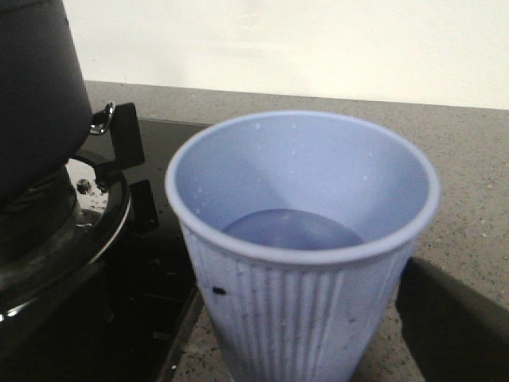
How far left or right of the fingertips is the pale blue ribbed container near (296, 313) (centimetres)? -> Right by 0.9 cm.
